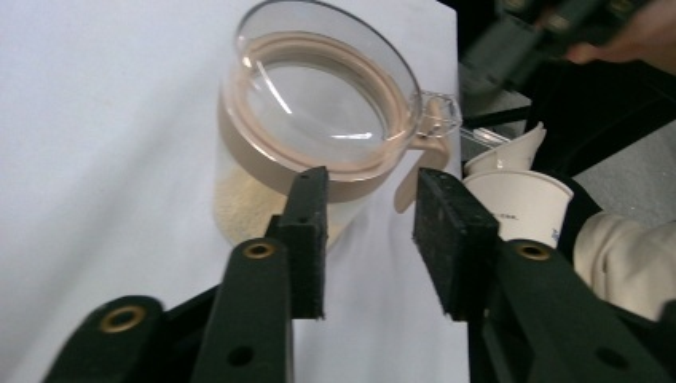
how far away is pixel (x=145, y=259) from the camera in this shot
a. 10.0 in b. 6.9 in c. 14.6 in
b. 6.9 in
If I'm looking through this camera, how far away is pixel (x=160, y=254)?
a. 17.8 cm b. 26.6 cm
a. 17.8 cm
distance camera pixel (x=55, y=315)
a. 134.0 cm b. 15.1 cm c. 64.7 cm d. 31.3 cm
b. 15.1 cm
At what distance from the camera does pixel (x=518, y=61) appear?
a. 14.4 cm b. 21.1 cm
a. 14.4 cm
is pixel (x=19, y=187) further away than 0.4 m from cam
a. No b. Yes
a. No
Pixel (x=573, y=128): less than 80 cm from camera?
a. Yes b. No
a. Yes
